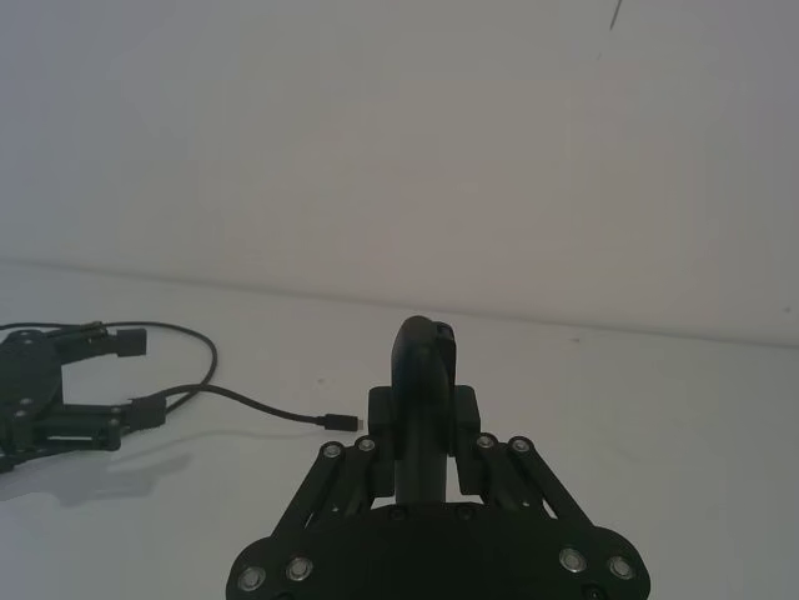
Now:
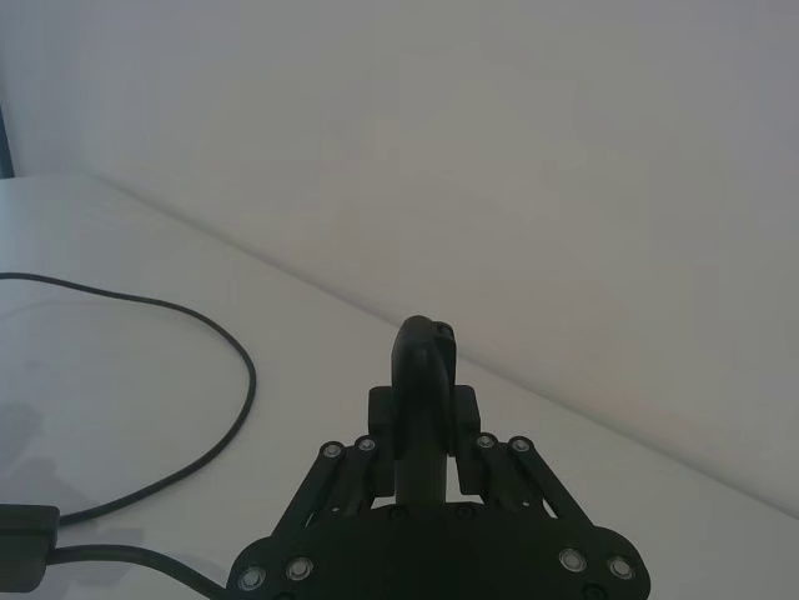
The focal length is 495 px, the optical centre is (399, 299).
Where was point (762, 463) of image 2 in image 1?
[531, 299]
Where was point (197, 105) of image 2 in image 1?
[92, 174]
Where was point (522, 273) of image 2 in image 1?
[366, 229]
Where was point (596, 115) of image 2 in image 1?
[376, 121]
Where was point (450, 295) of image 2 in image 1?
[325, 260]
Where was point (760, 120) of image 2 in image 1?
[457, 107]
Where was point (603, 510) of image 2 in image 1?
hidden
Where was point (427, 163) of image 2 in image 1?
[284, 174]
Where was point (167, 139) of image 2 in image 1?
[68, 207]
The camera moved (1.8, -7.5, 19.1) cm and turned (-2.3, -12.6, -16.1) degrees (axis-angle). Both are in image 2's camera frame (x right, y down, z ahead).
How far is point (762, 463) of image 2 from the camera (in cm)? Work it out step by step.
Same point in image 1: (531, 299)
Lens distortion: small
Corrected for the turn = (531, 299) rotated by (2.3, 12.6, 16.1) degrees = (652, 334)
Parallax in y = 334 − 463 = -129 px
Pixels from centre = 334 − 299 = 35 px
Depth = (focal length × move down − pixels from centre × move ahead) / parallax = (495 × (-7.5) − 35 × 19.1) / (-129) = (-3712.5 − 668.5) / (-129) = -4381 / (-129) = 34.0 cm
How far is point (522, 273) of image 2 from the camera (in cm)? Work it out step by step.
Same point in image 1: (366, 229)
Lens distortion: small
Corrected for the turn = (366, 229) rotated by (2.3, 12.6, 16.1) degrees = (498, 217)
Parallax in y = 217 − 273 = -56 px
Pixels from centre = 217 − 299 = -82 px
Depth = (focal length × move down − pixels from centre × move ahead) / parallax = (495 × (-7.5) − (-82) × 19.1) / (-56) = (-3712.5 − (-1566.2)) / (-56) = -2146.3 / (-56) = 38.3 cm
